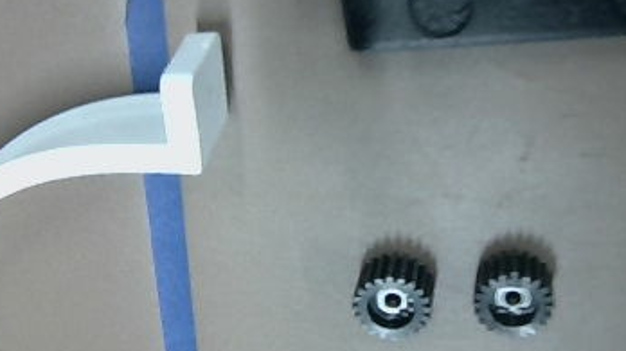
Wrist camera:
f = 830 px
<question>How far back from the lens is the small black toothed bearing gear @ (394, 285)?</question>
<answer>Approximately 21.8 cm.</answer>
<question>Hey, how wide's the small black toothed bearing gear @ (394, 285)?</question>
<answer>Approximately 2.1 cm.</answer>
